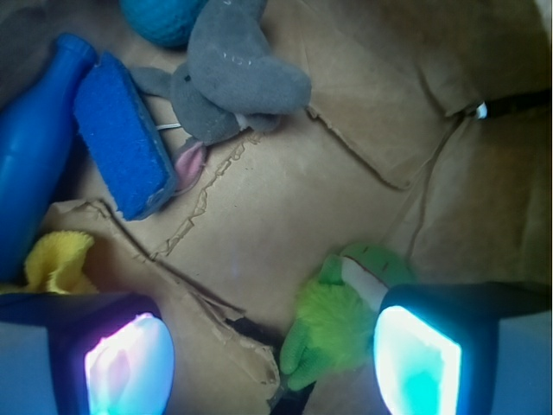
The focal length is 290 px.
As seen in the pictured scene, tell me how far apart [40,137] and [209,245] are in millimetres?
88

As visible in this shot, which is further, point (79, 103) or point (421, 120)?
point (421, 120)

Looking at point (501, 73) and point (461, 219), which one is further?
point (461, 219)

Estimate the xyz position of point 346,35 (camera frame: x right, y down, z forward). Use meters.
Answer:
(0.044, -0.093, 0.146)

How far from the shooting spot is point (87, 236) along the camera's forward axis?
129 mm

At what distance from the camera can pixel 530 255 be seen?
0.316ft

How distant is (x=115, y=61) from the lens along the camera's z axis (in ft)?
0.40

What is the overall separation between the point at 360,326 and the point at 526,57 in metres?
0.12

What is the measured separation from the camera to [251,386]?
0.14 m

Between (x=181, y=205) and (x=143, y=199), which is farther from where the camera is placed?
(x=181, y=205)

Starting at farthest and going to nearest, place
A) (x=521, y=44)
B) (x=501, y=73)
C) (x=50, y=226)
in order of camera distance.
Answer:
1. (x=50, y=226)
2. (x=501, y=73)
3. (x=521, y=44)

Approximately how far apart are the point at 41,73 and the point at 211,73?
0.08 m

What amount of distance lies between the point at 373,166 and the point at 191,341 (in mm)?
129

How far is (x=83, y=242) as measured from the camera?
12.4 cm

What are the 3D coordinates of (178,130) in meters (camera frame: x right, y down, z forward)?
(-0.042, -0.040, 0.141)

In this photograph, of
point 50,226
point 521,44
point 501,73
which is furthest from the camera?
point 50,226

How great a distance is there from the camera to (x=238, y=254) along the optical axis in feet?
0.48

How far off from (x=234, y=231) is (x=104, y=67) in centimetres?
9.6

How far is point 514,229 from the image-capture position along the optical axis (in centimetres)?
10.5

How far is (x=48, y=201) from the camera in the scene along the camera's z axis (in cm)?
12.3

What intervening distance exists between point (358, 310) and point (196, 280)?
79 mm

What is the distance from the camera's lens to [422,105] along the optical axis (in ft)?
0.49

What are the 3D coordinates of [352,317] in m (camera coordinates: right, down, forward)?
(0.038, 0.046, 0.122)
